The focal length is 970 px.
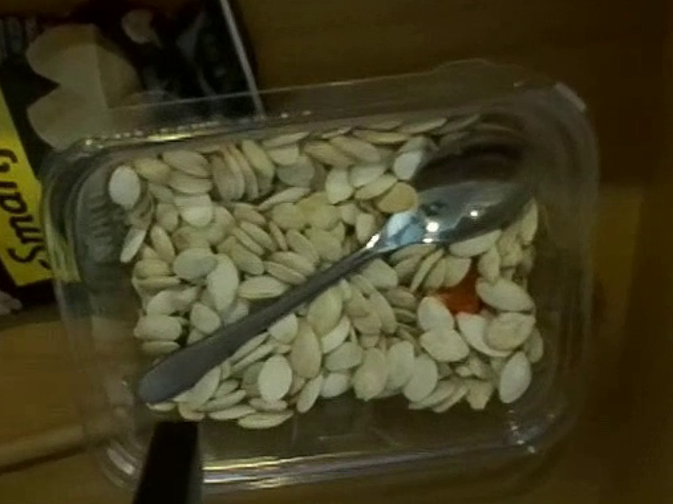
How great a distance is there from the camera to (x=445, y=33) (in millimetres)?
371

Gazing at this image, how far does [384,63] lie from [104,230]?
0.121m

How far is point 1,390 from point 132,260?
106mm

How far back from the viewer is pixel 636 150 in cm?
38.9

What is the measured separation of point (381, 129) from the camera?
341 mm

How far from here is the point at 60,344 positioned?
0.405m

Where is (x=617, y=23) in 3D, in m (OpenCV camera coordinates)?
(0.103, -0.084, 0.373)

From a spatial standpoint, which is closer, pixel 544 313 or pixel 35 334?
pixel 544 313

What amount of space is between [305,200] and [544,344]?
10.0cm

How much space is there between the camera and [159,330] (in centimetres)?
35.9

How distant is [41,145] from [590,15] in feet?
0.674

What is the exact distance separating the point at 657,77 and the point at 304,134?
0.460 ft

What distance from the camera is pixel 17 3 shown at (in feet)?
1.145

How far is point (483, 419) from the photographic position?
361mm

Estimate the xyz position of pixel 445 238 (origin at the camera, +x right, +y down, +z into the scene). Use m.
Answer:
(0.038, -0.004, 0.344)

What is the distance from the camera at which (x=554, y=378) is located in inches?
14.03

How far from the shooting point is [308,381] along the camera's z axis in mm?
357

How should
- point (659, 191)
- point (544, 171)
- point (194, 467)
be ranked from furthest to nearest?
point (659, 191) > point (544, 171) > point (194, 467)

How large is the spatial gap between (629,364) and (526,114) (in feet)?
0.451

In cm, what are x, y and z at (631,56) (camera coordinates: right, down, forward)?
(11.0, -7.3, 37.8)

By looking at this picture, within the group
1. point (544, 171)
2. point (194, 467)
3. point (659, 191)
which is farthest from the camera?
point (659, 191)

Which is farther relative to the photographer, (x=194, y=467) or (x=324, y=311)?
(x=324, y=311)

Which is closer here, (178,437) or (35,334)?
(178,437)
